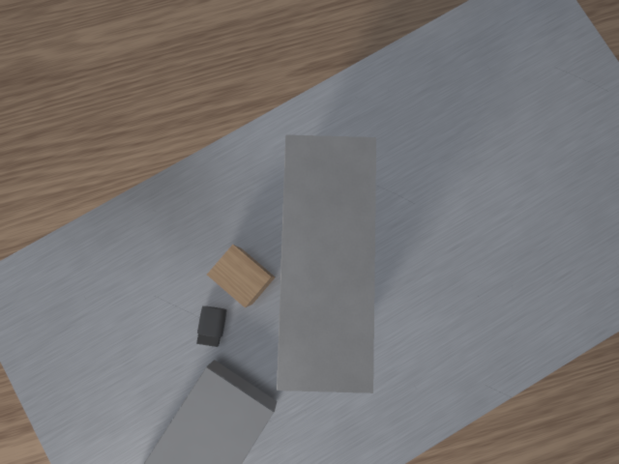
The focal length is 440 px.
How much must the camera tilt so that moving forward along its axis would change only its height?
Around 6 deg
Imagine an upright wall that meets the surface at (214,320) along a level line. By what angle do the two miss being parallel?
Around 87 deg
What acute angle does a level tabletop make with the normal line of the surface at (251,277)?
Around 90 deg
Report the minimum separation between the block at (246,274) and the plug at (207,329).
Around 1.9 centimeters
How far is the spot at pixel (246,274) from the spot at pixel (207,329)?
Around 7.5 centimeters
